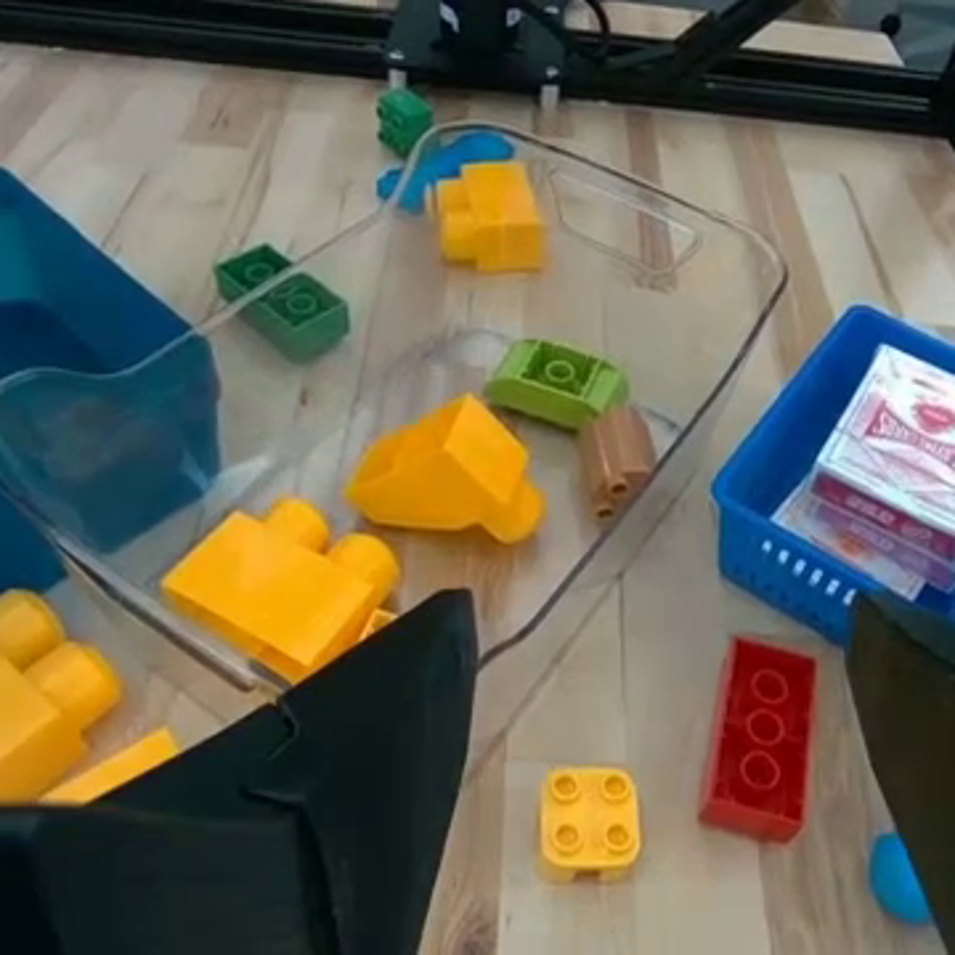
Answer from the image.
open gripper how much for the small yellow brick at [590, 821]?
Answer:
31 mm
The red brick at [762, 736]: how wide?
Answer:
34 mm
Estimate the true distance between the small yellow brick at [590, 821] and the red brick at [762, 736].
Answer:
69 mm
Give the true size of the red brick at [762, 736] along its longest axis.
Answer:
67 mm
